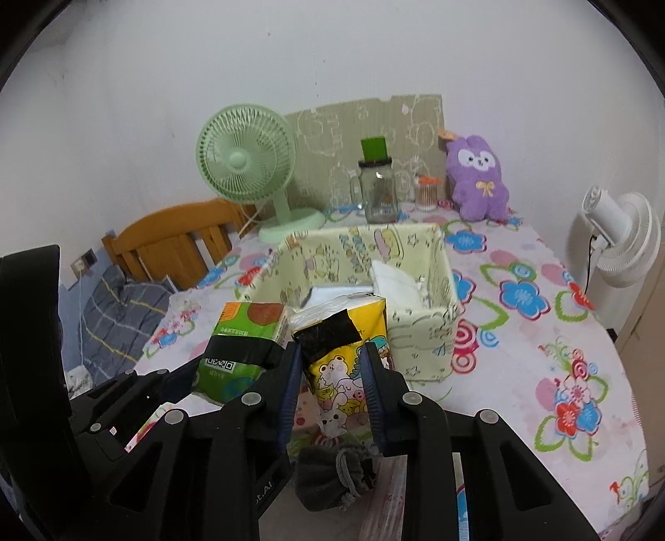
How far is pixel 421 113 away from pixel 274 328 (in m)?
0.61

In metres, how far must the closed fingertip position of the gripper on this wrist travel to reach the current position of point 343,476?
0.10

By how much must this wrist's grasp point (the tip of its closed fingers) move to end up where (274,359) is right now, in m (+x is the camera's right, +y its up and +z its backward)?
(-0.033, -0.006, -0.010)

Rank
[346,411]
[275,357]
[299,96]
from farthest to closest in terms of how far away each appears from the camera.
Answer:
[299,96]
[275,357]
[346,411]

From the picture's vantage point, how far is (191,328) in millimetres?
380

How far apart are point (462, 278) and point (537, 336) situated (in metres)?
0.14

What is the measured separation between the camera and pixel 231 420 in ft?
0.21

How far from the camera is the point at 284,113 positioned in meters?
0.55

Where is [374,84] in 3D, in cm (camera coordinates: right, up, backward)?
(10.5, 48.0, -46.9)

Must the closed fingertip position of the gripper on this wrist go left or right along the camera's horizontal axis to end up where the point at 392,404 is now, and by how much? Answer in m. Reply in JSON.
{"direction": "right", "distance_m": 0.019}

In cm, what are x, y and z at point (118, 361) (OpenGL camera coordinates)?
(-74.2, -26.7, -63.5)

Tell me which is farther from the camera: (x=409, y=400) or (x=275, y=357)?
(x=275, y=357)

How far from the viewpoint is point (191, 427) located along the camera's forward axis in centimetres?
6.2

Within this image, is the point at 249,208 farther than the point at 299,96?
Yes

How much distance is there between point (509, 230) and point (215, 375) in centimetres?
54.2

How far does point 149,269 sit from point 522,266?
131.9 cm

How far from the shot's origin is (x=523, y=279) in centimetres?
30.6

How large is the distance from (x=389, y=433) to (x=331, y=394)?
59 mm

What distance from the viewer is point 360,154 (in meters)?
0.59

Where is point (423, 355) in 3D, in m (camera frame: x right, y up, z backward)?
(0.078, -0.059, -0.201)

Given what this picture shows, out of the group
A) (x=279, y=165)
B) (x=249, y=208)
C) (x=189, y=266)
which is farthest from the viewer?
(x=189, y=266)

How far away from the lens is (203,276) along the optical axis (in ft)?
3.03

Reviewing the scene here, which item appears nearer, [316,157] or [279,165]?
[279,165]

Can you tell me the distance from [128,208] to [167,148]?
389mm

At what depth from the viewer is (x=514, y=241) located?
386mm

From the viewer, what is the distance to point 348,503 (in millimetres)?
134

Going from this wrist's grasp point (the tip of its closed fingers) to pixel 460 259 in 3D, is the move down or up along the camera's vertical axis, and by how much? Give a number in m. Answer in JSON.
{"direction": "up", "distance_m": 0.078}
